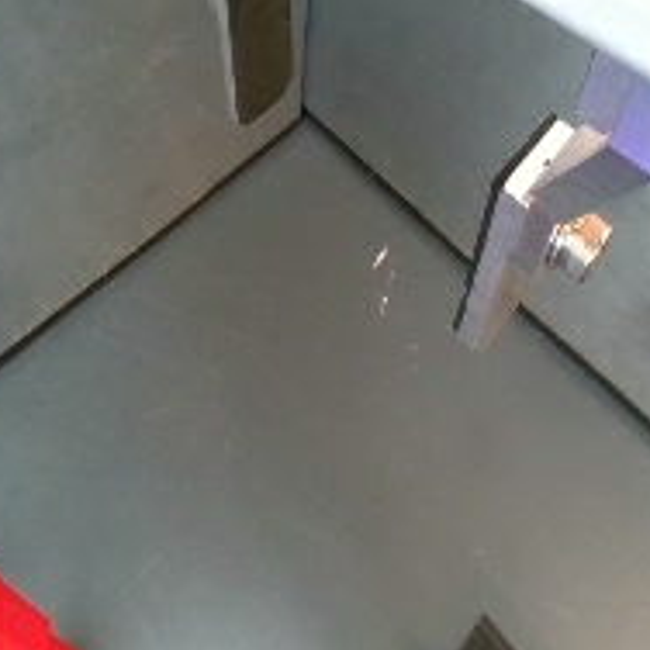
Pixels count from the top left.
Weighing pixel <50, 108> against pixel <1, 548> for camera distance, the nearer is pixel <1, 548>.
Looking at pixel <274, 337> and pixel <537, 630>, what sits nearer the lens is pixel <537, 630>.
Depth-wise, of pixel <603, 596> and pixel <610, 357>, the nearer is pixel <603, 596>.
